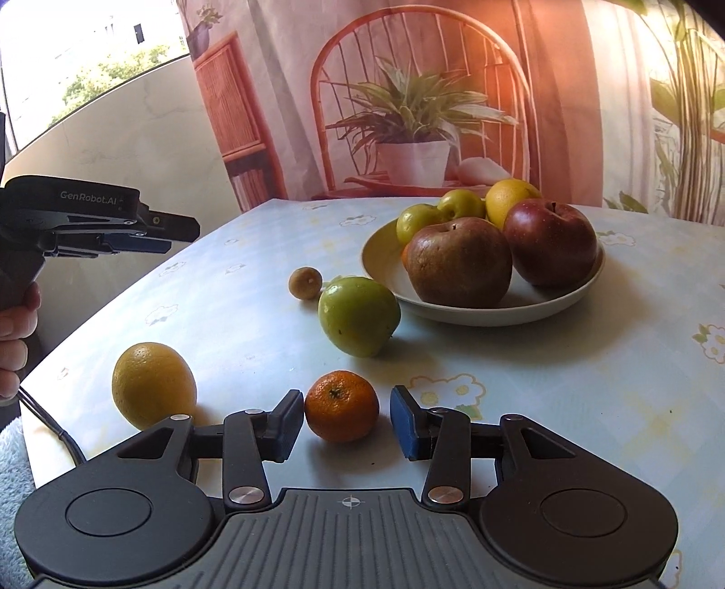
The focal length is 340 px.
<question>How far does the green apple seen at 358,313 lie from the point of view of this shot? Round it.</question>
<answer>Around 18 cm.</answer>
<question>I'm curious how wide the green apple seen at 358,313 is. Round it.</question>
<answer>Around 5 cm.</answer>
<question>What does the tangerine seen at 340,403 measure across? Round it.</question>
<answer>Around 3 cm.</answer>
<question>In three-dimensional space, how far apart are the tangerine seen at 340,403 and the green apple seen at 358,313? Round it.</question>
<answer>Around 7 cm.</answer>
